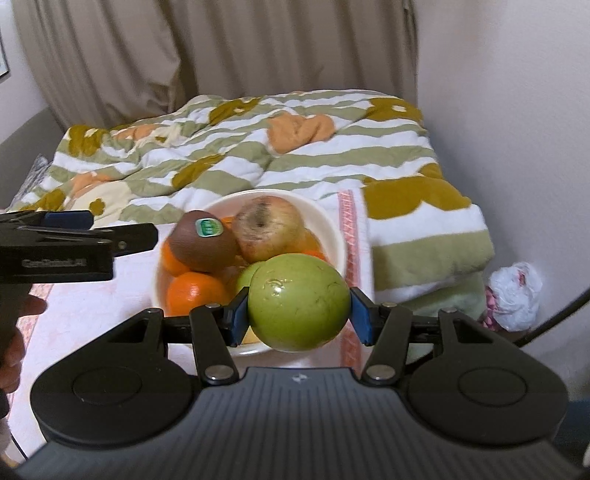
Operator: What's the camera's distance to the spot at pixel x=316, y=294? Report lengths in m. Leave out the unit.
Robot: 0.112
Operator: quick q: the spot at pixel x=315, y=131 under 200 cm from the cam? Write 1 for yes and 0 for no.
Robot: 1
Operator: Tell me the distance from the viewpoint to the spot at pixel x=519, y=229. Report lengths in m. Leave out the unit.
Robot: 0.513
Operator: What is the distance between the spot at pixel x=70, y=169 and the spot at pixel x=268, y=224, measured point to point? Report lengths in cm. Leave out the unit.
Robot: 123.3
